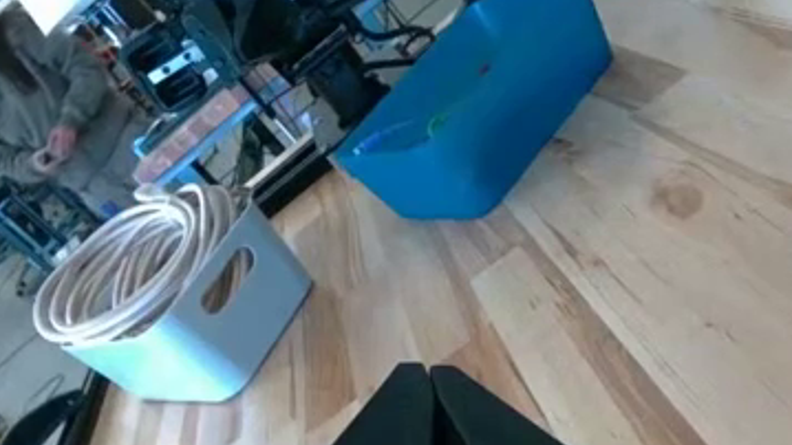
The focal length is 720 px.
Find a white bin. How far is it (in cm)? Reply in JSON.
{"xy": [199, 353], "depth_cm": 49.5}
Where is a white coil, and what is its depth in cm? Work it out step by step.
Position in the image: (95, 289)
Edges: (58, 342), (214, 186)
Span in pixels = sqrt((214 - 58)^2 + (342 - 186)^2) = 221 px
Physical span ≈ 16.3 cm
Distance = focal length * physical span / span in pixels = 720 * 16.3 / 221 = 53.1 cm
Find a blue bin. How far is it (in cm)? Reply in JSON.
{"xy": [440, 150], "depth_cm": 44.7}
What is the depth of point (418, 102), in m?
0.59
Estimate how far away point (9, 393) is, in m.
4.58
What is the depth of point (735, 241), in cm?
31.1
